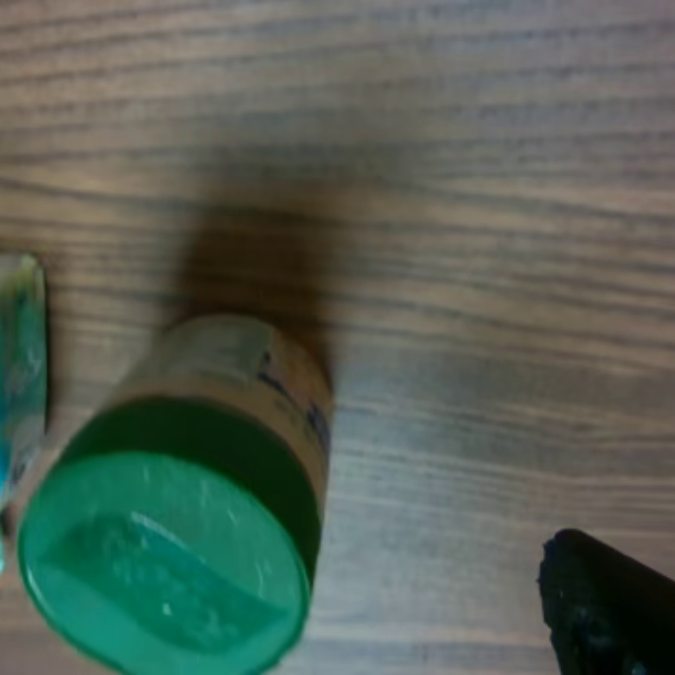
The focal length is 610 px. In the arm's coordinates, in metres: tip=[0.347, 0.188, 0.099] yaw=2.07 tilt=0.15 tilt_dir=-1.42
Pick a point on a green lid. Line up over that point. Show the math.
Green lid: at (171, 518)
Where the gripper would land: (283, 399)
Gap right in the image ≈ -0.020 m
Gap up in the image ≈ -0.013 m
Image right, in the arm's axes = (cos(yaw), sin(yaw)) = (cos(2.07), sin(2.07)) = (-0.479, 0.878)
Image up, in the arm's axes = (-sin(yaw), cos(yaw)) = (-0.878, -0.479)
Move = gap right × image right + gap up × image up = -0.020 × (-0.479, 0.878) + (-0.013) × (-0.878, -0.479) = (0.021, -0.011) m
Goal = tip + move = (0.347, 0.188) + (0.021, -0.011) = (0.368, 0.177) m
Distance to move = √(0.021² + (-0.011)²) = 0.024 m
Lined up before the move (within 0.02 m)? 0.024 ≥ 0.02, so no
